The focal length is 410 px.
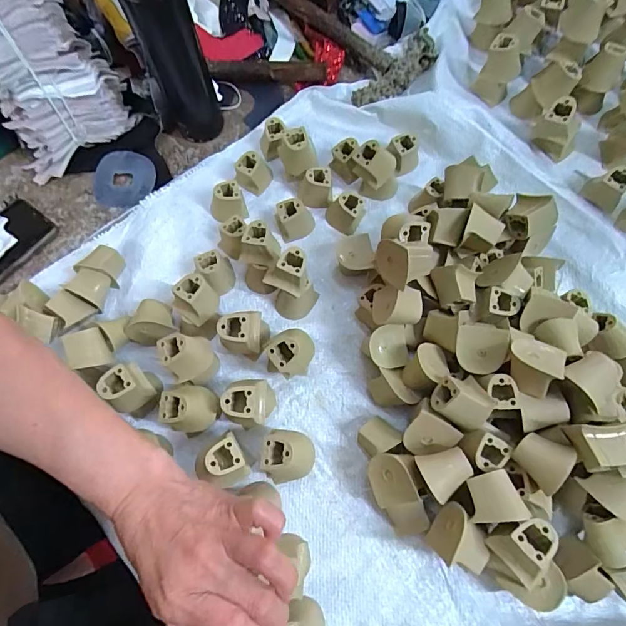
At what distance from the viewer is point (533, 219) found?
0.44 meters

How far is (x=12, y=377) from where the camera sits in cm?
25.0

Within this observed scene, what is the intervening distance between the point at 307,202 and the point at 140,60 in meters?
0.29

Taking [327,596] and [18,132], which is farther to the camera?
[18,132]

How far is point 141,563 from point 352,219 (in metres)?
0.40

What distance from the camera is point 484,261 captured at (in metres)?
0.45

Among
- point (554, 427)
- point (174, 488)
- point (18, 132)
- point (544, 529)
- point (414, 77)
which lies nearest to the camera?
point (174, 488)

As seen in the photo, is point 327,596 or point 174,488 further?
point 327,596

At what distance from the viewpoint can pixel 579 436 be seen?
1.096ft

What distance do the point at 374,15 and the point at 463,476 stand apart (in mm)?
669

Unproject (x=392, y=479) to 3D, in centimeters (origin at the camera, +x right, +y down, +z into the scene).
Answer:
(7.2, 14.9, 36.7)

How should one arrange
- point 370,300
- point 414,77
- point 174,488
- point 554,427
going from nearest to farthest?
point 174,488
point 554,427
point 370,300
point 414,77

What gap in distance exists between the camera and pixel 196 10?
563mm

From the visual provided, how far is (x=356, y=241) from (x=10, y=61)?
1.413ft

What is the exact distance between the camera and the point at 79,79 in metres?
0.49

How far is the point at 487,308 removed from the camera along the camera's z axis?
41.4cm

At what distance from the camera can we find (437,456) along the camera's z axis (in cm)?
35.9

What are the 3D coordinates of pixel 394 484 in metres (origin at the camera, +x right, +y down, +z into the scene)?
(0.072, 0.153, 0.366)

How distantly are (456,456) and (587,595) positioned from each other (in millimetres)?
174

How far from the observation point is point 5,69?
1.477 feet

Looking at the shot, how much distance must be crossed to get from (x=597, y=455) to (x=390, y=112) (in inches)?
18.01

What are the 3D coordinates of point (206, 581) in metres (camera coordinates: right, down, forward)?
(-0.061, 0.154, 0.235)

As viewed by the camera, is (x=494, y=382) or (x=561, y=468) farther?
(x=494, y=382)
